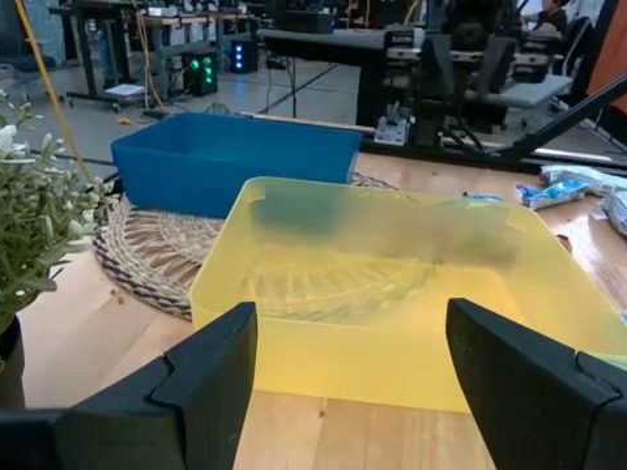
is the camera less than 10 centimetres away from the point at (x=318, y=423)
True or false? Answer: False
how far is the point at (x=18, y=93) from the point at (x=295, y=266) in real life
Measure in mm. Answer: 5272 millimetres
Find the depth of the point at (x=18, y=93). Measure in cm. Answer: 439 centimetres
